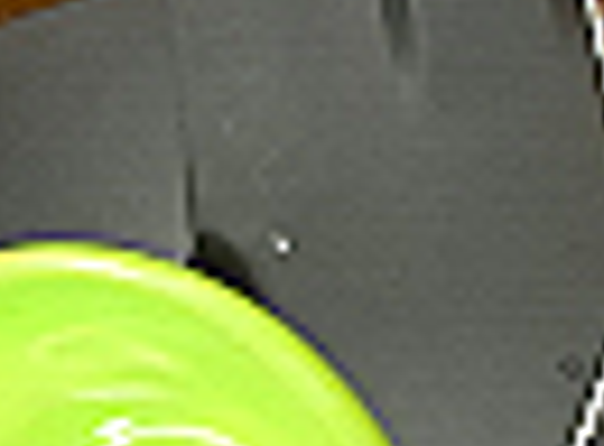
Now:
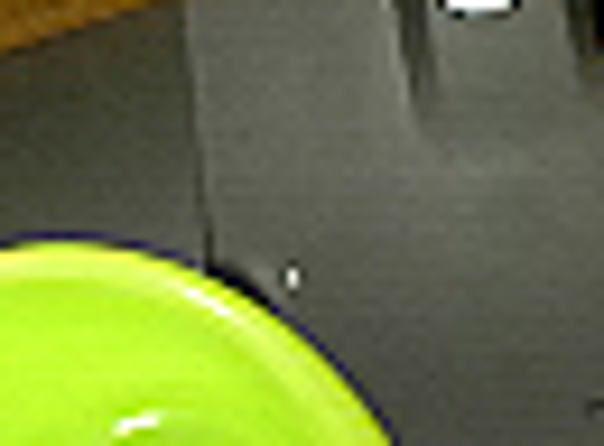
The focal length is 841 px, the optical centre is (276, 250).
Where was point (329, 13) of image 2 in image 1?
out of view
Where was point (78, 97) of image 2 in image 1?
[64, 71]
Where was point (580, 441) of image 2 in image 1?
[558, 399]
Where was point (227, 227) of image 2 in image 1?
[209, 198]
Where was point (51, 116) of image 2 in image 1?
[36, 90]
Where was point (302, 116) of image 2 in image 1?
[283, 84]
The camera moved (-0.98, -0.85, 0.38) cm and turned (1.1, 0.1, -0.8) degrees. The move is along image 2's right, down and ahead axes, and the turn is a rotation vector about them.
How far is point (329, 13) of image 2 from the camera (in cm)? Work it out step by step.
Same point in image 1: out of view, so can't triangulate
Estimated depth ≈ 46.4 cm
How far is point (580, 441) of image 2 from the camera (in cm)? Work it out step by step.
Same point in image 1: (558, 399)
Lens distortion: small
With the camera's turn undone = (558, 399) rotated by (-1.1, -0.1, 0.8) degrees = (555, 420)
Disparity in x = 555 - 580 = -25 px
Pixels from centre = 555 - 276 = 279 px
Depth = (focal length * move right - pixels from centre * move ahead) / disparity = (841 * (-0.98) - 279 * 0.38) / (-25) = (-824.18 - 106.02) / (-25) = -930.2 / (-25) = 37.2 cm
